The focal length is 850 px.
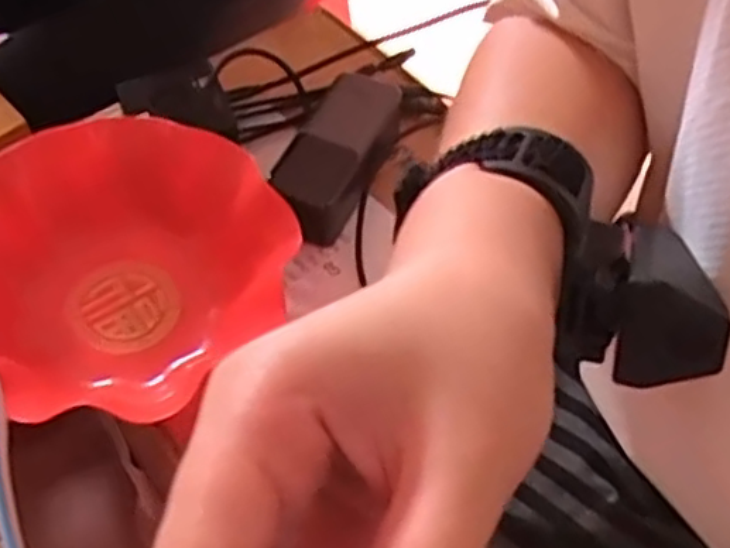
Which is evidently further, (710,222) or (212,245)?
(212,245)

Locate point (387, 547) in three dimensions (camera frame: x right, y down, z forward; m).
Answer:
(0.004, 0.048, 0.151)

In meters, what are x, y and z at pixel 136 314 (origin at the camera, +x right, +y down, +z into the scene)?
(-0.157, 0.028, 0.580)

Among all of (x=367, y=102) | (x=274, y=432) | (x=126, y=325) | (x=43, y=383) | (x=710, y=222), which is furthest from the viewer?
(x=367, y=102)

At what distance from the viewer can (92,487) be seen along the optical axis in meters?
0.983

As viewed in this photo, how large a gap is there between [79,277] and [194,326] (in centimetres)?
9.2

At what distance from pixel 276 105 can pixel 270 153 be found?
0.047 m

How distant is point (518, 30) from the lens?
350 millimetres

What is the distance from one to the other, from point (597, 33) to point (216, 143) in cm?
33.3

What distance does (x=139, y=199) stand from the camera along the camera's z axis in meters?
0.596

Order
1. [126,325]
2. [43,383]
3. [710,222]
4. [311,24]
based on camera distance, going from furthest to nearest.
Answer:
[311,24]
[126,325]
[43,383]
[710,222]

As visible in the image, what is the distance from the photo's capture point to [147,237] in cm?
60.0

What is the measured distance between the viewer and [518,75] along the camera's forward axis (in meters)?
0.338

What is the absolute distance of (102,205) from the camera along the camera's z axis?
589mm

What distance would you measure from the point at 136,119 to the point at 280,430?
19.19 inches

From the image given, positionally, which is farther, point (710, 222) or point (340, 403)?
point (710, 222)

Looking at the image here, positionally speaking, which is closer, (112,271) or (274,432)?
(274,432)

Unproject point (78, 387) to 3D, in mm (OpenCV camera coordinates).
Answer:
(-178, 71, 524)

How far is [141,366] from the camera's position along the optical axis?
1.816 feet

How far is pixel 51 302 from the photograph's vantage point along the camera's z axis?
57.3 centimetres

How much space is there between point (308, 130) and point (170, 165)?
4.11 inches

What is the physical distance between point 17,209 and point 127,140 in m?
0.088

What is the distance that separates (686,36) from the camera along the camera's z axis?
0.901ft
